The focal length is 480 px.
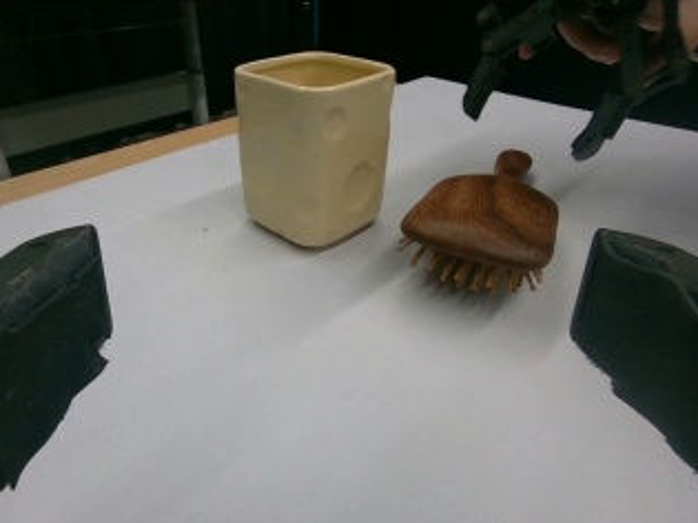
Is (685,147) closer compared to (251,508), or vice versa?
(251,508)

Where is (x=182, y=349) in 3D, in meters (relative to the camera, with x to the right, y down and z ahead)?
(-0.088, 0.046, 0.247)

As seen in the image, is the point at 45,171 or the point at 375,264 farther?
the point at 45,171

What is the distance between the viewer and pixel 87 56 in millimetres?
1747

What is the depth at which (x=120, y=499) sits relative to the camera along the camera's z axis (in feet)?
0.585

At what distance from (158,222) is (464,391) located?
0.813 ft

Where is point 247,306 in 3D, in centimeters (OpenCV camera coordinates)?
(-6.0, 2.7, 27.9)

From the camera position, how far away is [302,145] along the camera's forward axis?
28.2 centimetres

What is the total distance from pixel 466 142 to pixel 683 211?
200mm

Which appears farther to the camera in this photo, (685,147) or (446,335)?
(685,147)

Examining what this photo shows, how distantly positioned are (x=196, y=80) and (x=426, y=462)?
181.8 cm

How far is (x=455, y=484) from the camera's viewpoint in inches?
7.77

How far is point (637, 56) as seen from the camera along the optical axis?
29.6 cm

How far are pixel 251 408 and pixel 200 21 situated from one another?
2.234m

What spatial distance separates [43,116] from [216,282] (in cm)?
155.4

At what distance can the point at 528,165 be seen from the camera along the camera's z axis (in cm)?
43.9

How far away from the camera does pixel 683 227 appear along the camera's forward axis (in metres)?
0.388

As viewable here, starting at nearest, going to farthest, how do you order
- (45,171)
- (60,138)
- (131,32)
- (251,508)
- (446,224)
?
(251,508), (446,224), (45,171), (60,138), (131,32)

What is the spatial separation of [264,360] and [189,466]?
0.067m

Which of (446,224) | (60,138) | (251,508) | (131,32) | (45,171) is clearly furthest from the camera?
(131,32)

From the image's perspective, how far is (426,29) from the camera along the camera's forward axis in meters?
1.275

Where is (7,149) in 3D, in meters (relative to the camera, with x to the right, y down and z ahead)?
(-1.090, -0.358, 1.438)

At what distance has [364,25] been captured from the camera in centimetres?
144.4
